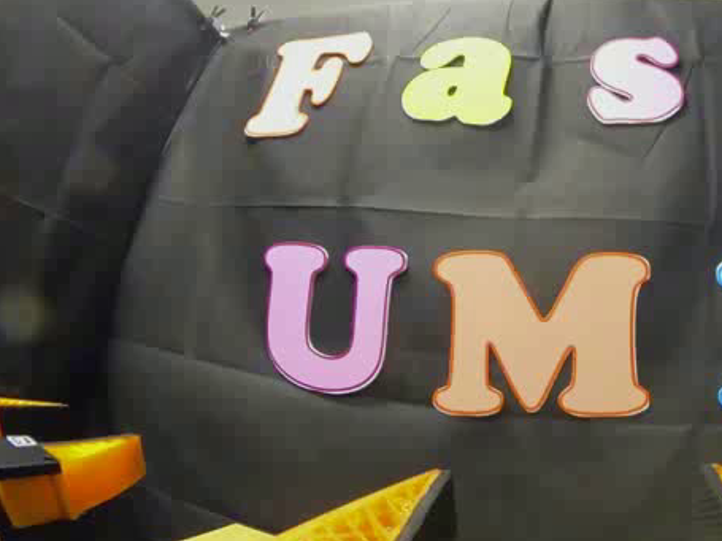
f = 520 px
Could you check which is nearer to the camera, the surface at (378, 246) or the surface at (681, 265)? Use a full sentence.
From the camera's viewpoint, the closer of the surface at (378, 246) and the surface at (681, 265) is the surface at (681, 265).
Say the depth of the surface at (234, 99). Use a full sentence.
Relative to the camera, the surface at (234, 99) sits at a depth of 126.7 cm.
Give the 3D distance separating the surface at (681, 265) and the surface at (378, 246). Use a full sentence.
The 3D distance between the surface at (681, 265) and the surface at (378, 246) comes to 53.8 cm.
what's the gap in depth from the surface at (535, 222) to the surface at (478, 62)
Use a full sentence.
The surface at (478, 62) sits deeper in the scene than the surface at (535, 222), by 18.7 cm.
What's the depth of the surface at (487, 338) in this frame? Use a full sentence.
The camera is separated from the surface at (487, 338) by 82.3 cm.
How far is the surface at (495, 145) from me, looking through this camera? Use a full sentence.
In this image, the depth of the surface at (495, 145) is roughly 94.8 cm.
